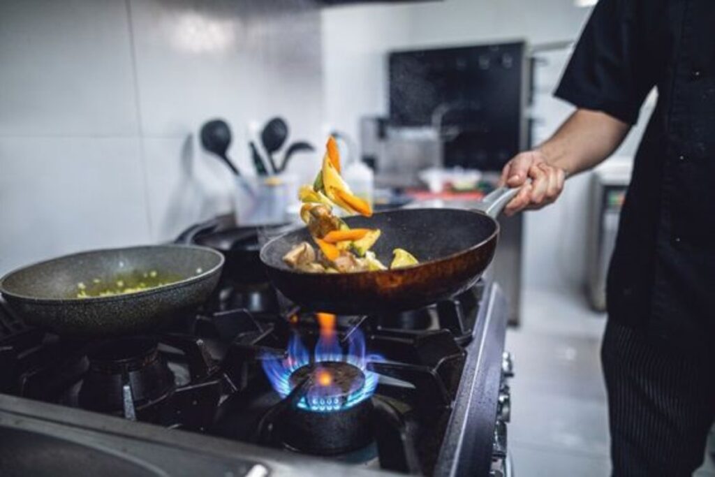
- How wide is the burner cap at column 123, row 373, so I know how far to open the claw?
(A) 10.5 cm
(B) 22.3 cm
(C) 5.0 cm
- A
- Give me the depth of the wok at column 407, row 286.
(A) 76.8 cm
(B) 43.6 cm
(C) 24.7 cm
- A
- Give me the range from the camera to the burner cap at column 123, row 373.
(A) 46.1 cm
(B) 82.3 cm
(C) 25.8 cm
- B
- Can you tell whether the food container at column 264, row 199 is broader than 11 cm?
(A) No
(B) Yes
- B
